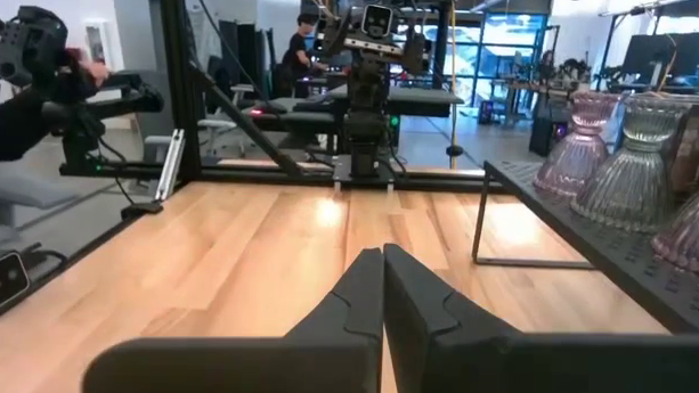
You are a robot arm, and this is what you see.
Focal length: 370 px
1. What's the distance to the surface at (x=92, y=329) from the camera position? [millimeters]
Around 349 millimeters
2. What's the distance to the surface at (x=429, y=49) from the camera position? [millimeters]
Around 560 millimeters
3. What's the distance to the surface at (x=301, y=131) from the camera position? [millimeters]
Around 1292 millimeters
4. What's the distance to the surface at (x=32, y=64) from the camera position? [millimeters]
Around 401 millimeters
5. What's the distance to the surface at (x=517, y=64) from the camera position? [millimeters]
Around 4994 millimeters
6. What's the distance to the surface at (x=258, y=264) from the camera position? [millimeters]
Around 469 millimeters
